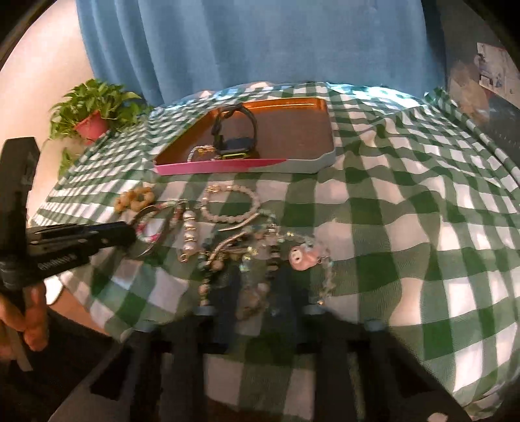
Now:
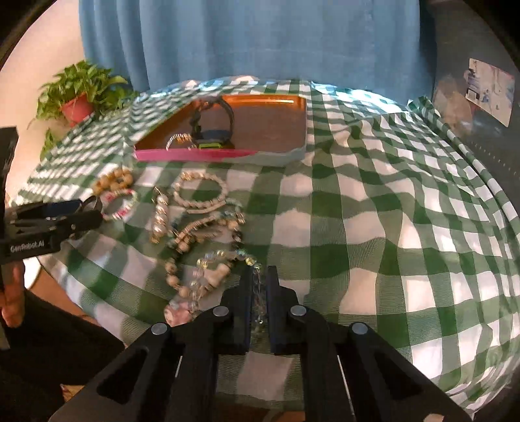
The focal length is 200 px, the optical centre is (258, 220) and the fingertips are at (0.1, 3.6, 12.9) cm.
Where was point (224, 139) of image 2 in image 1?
[249, 147]
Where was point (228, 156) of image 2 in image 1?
[255, 166]
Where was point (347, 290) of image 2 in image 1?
[399, 302]
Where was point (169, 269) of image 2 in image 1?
[203, 290]
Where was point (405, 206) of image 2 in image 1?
[440, 206]
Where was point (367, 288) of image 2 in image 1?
[416, 297]
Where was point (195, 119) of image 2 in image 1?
[217, 128]
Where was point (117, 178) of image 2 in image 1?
[138, 195]
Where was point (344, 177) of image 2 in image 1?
[378, 180]
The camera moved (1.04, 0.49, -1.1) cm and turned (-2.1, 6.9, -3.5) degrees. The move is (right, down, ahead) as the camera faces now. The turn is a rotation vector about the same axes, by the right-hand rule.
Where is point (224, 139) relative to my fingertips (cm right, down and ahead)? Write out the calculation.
Same point in image 1: (249, 147)
Lens distortion: small
With the camera's turn undone = (249, 147) rotated by (2.1, -6.9, 3.5) degrees = (229, 136)
Shift in x = 229 - 224 = 5 px, too small to triangulate
Depth ~ 23.5 cm
Right of the camera ~ -4.4 cm
Down from the camera ~ -10.3 cm
Offset = (right, down, depth) - fingertips = (-4.4, -10.3, 23.5) - (0.1, 3.6, 12.9) = (-4.5, -13.9, 10.6) cm
Is that point where the fingertips would close? no
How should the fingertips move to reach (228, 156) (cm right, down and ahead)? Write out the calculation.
Same point in image 1: (255, 166)
Lens distortion: small
With the camera's turn undone = (255, 166) rotated by (2.1, -6.9, 3.5) degrees = (234, 157)
Shift in x = 234 - 228 = 6 px, too small to triangulate
Depth ~ 21.3 cm
Right of the camera ~ -3.4 cm
Down from the camera ~ -7.1 cm
Offset = (right, down, depth) - fingertips = (-3.4, -7.1, 21.3) - (0.1, 3.6, 12.9) = (-3.5, -10.7, 8.4) cm
Is that point where the fingertips would close? no
